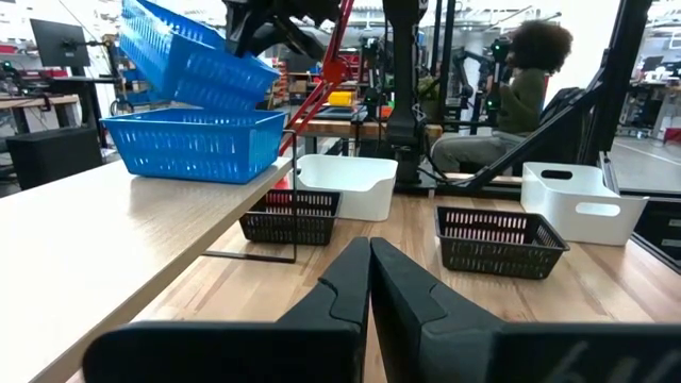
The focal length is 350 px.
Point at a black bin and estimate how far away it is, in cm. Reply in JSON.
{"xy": [504, 244], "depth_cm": 42.7}
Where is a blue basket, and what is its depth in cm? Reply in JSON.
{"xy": [185, 144], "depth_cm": 33.2}
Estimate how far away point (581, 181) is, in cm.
66.1
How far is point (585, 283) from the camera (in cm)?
43.8
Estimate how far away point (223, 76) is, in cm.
42.6
